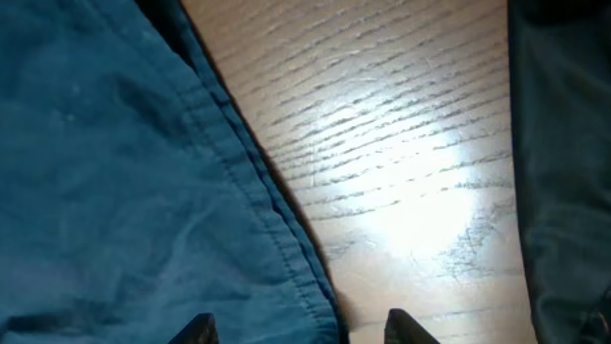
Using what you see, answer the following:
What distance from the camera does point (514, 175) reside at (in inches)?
6.96

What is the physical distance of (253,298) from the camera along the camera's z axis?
24.3 centimetres

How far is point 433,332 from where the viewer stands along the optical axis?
0.779ft

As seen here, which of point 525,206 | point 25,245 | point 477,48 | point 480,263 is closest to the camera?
point 477,48

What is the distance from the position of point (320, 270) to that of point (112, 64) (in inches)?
5.46

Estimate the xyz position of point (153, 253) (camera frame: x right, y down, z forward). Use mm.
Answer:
(-85, 46, 239)

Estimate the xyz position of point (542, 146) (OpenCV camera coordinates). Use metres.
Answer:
(0.088, -0.009, 0.161)

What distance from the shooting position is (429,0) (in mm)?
149

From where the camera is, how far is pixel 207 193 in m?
0.21

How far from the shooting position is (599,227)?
171 mm

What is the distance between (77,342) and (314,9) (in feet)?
0.90

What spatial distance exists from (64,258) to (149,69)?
143 mm

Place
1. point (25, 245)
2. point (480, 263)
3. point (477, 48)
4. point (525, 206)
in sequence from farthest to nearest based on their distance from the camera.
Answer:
point (25, 245) → point (480, 263) → point (525, 206) → point (477, 48)

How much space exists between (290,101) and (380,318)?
135mm

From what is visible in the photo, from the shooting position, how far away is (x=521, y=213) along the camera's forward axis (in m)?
0.18

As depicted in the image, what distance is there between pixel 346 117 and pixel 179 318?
17.1 centimetres

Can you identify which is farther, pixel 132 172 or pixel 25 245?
pixel 25 245

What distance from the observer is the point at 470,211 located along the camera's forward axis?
0.19 m

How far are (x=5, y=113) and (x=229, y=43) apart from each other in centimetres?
12.1

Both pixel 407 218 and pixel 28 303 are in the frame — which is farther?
pixel 28 303

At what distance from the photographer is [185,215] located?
8.64 inches

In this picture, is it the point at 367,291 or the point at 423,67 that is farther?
the point at 367,291

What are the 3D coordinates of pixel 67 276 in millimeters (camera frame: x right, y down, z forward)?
(-148, 65, 261)
